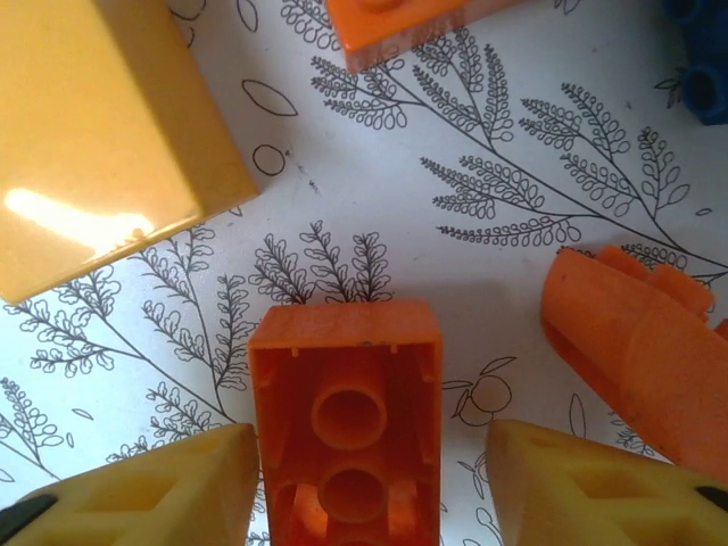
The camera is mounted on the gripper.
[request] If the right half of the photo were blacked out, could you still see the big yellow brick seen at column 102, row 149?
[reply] yes
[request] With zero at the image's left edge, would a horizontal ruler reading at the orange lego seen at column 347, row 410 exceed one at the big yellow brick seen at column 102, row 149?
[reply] yes
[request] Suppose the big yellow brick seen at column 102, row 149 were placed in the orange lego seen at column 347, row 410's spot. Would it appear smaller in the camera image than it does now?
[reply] yes
